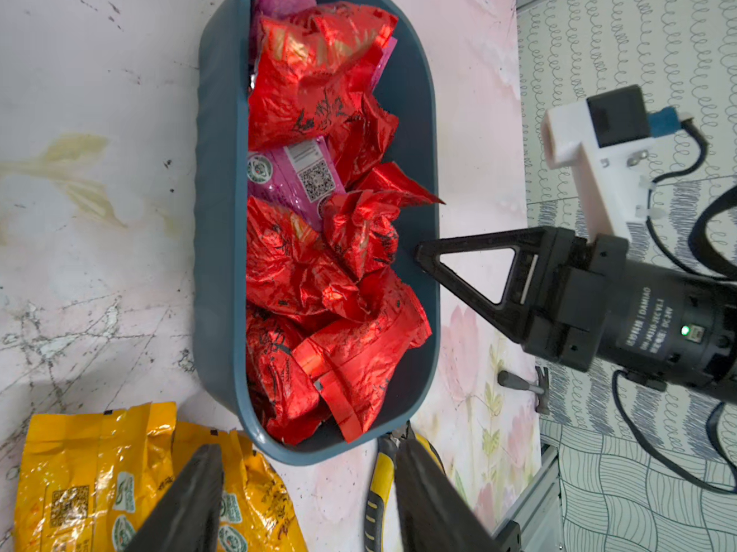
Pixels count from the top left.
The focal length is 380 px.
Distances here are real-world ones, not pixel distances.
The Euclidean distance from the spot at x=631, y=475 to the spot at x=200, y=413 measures 69.0 cm.
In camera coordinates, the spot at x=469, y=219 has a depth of 46.9 cm.
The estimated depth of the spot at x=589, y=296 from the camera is 22.2 cm.
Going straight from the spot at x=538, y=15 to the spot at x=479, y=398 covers 61.4 cm.
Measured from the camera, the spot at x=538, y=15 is 68.0 cm away.
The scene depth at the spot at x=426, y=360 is 27.1 cm.
